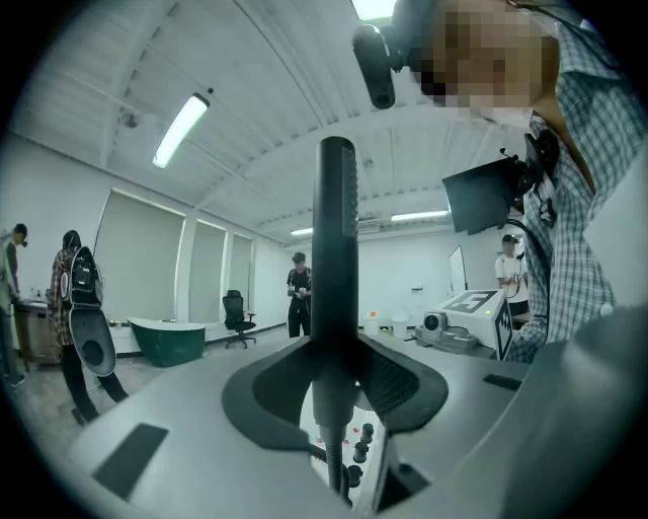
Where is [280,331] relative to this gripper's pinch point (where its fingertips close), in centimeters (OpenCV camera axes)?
(-135.6, 208.3, 394.9)

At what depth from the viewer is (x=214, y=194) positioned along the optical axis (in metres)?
2.347

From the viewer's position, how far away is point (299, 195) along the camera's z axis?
2.982 metres

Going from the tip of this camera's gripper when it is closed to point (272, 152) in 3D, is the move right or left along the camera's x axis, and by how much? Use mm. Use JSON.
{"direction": "left", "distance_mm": 780}

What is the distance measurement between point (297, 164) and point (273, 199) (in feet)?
3.525

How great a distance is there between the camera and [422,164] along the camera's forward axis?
2.056m

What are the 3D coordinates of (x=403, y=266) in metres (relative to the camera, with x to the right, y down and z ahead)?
(2.070, 0.225, 3.942)

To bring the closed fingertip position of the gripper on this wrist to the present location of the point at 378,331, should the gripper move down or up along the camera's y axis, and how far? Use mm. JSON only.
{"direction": "down", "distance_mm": 1910}

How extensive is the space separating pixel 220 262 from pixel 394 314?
4680mm

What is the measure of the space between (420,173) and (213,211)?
4290 mm

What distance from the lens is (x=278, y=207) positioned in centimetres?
336.0

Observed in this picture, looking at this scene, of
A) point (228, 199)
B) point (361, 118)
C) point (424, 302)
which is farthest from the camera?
point (424, 302)

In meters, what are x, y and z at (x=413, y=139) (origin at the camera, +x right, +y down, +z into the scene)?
(1.171, -1.622, 1.620)

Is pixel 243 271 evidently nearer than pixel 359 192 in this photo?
No

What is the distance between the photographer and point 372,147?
183.9 cm

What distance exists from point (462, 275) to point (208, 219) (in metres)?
5.213

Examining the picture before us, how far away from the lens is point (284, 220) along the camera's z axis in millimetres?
3847

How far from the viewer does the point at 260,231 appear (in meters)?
4.159

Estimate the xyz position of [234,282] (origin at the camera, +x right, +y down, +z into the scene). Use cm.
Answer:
(-239.2, 62.7, 354.7)

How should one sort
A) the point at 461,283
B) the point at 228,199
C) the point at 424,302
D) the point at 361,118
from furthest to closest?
the point at 424,302
the point at 228,199
the point at 461,283
the point at 361,118

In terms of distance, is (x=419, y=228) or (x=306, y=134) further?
(x=419, y=228)

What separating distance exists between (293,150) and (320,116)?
21.79 inches

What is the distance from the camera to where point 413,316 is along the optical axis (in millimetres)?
3687

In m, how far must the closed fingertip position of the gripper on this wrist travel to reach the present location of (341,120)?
2.191

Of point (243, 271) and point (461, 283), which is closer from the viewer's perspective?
point (461, 283)

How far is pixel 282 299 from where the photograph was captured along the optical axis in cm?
489.4

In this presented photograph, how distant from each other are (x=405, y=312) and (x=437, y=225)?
247.0 centimetres
